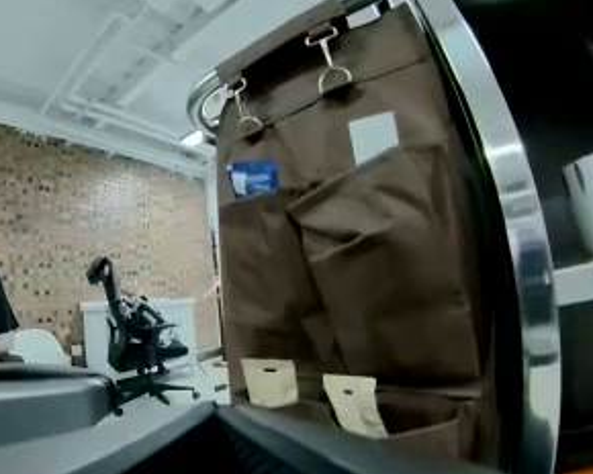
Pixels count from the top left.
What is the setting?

An indoor room, like an office, with a brick-patterned wall

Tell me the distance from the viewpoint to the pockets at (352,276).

Approximately 22.8 cm.

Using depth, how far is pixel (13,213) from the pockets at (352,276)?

Approximately 295.9 cm.

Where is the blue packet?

In an upper left pocket of the brown organizer

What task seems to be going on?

Placing or taking items in a hanging organizer

